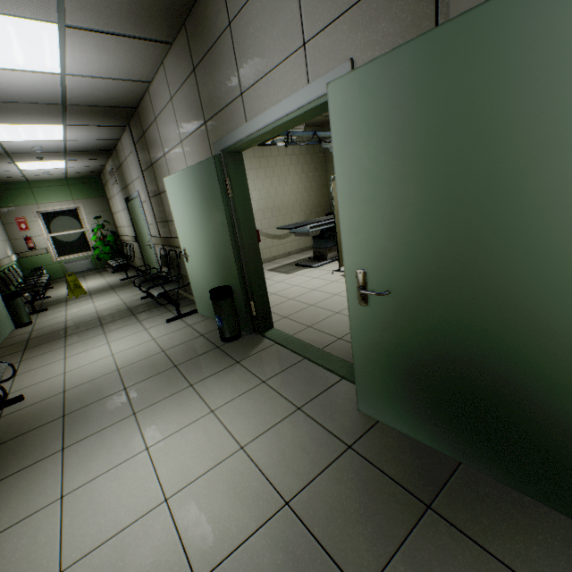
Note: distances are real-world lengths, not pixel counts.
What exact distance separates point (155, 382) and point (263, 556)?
6.46 feet

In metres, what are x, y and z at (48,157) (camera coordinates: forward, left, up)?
(6.74, 5.59, 3.02)

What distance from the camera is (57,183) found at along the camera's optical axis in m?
9.52

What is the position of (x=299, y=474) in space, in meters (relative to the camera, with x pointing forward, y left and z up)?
(1.67, -0.08, -1.10)

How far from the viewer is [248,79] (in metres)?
2.29

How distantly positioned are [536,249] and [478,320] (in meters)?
0.37

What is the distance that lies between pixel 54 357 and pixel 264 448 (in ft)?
11.6

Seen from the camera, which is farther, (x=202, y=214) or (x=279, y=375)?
(x=202, y=214)

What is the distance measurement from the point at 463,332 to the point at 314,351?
1.71 metres

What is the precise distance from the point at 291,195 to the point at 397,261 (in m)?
6.79

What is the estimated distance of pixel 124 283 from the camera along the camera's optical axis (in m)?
7.83

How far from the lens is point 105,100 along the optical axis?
4.19 meters

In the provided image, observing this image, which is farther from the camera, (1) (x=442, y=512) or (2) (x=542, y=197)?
(1) (x=442, y=512)

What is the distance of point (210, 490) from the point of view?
65.3 inches

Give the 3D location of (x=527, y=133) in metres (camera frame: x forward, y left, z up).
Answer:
(0.98, -0.82, 0.52)

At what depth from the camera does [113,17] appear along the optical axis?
2.55 metres

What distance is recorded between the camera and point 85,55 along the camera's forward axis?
120 inches

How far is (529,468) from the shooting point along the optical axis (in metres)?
1.30

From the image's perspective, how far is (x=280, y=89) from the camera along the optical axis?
6.73 ft

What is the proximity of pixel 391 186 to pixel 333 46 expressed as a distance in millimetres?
949

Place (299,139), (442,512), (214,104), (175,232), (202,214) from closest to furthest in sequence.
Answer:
(442,512), (214,104), (202,214), (175,232), (299,139)

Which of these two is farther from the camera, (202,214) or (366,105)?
(202,214)

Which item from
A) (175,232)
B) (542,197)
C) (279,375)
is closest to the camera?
(542,197)
